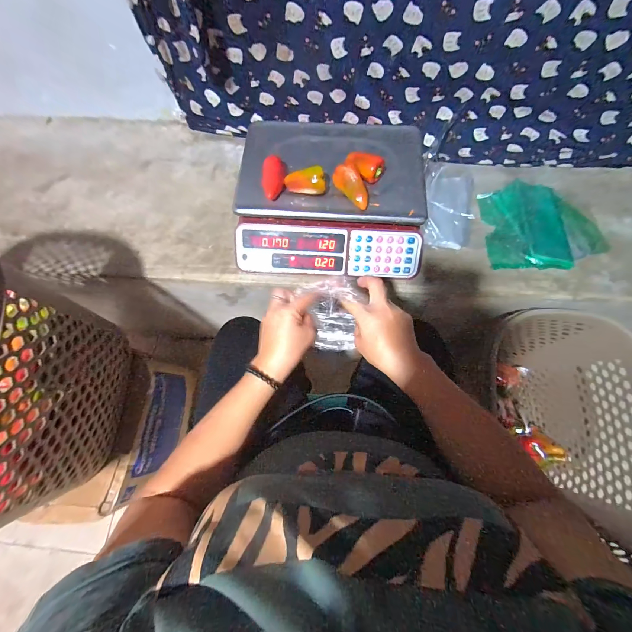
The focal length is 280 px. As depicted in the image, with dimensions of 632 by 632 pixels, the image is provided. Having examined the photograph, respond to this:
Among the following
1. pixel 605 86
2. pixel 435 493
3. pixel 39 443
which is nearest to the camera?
pixel 435 493

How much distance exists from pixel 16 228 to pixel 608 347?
4.203 ft

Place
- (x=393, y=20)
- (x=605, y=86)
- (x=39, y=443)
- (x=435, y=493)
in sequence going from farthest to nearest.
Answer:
(x=605, y=86)
(x=393, y=20)
(x=39, y=443)
(x=435, y=493)

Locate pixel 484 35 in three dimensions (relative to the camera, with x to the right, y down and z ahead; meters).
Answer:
(0.299, -0.499, 0.504)

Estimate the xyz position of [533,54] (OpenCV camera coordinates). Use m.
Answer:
(0.409, -0.493, 0.533)

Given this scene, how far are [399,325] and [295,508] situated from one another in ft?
0.757

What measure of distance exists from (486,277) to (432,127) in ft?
1.219

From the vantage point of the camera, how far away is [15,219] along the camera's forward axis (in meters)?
0.600

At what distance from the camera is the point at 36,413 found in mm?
403

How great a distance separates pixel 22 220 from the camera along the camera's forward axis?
1.971ft

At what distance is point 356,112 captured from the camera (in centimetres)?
63.4

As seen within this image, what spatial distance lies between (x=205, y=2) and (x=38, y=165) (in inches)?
20.28

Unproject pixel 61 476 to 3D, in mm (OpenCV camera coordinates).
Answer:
(-432, 272, 481)

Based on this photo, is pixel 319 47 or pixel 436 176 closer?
pixel 319 47

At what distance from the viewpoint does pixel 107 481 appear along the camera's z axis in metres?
0.607

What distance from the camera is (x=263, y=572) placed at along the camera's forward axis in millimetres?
163

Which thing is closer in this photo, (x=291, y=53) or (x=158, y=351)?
(x=291, y=53)

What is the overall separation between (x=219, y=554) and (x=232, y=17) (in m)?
0.739

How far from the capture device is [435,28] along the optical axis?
50.3cm

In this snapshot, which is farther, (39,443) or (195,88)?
(195,88)

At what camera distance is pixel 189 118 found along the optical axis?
678 mm

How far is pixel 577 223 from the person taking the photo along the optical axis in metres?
0.581

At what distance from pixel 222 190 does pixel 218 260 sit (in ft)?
0.561
